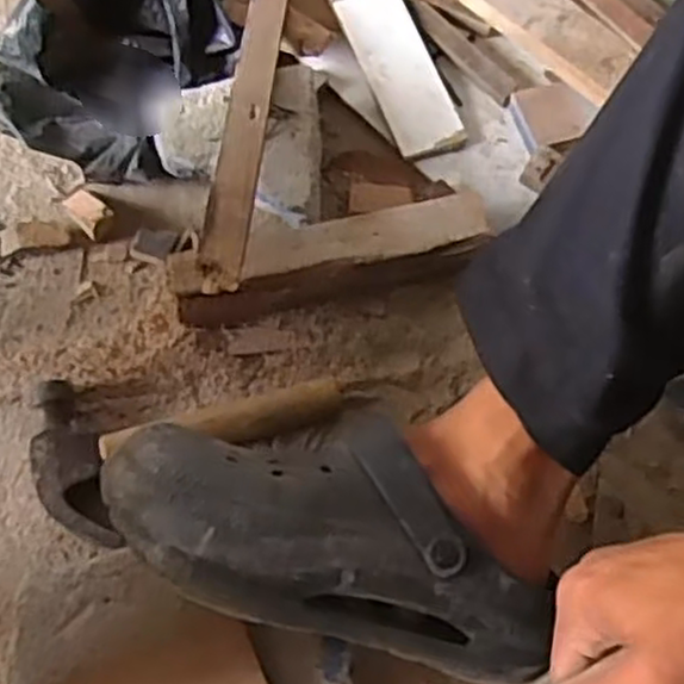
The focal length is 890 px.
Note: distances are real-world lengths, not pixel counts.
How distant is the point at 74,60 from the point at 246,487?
450mm

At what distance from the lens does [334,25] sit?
74.6cm

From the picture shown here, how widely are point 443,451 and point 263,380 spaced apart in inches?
7.92

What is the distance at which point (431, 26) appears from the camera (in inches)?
30.01

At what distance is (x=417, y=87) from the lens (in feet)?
2.419

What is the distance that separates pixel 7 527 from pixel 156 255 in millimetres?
220

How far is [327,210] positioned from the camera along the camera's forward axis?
722mm

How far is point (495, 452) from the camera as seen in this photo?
49.2 cm

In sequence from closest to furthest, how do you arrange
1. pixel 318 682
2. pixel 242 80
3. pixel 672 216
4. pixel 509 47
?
1. pixel 672 216
2. pixel 318 682
3. pixel 242 80
4. pixel 509 47

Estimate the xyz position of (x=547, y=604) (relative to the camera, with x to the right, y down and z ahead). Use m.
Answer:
(0.112, 0.143, 0.491)

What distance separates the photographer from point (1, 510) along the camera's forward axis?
0.625 meters

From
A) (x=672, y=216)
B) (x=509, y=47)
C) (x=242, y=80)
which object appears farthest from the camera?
(x=509, y=47)

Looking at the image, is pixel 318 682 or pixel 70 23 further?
pixel 70 23

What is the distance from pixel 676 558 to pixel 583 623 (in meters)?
0.047

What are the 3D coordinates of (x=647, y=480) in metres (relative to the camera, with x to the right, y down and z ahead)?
(0.224, 0.101, 0.651)

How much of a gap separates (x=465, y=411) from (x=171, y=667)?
218mm

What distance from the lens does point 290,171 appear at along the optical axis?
0.650 metres

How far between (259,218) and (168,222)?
0.238 ft

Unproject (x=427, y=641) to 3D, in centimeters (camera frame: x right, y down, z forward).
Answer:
(4.5, 15.9, 48.0)

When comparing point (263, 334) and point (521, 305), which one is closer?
point (521, 305)

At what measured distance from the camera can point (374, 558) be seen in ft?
1.516

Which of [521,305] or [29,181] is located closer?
[521,305]

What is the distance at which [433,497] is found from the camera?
1.565 feet
